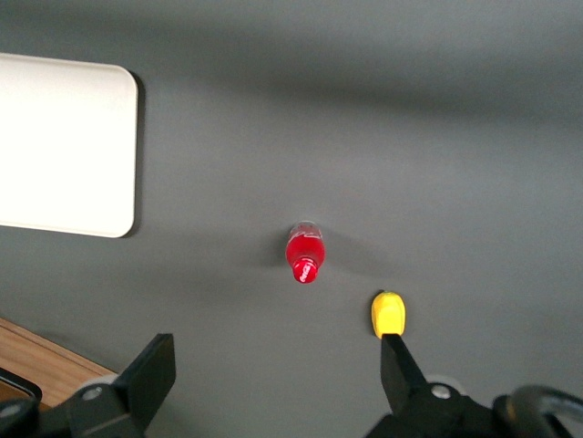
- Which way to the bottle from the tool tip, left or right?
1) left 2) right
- 2
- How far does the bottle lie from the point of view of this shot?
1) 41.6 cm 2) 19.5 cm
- 1
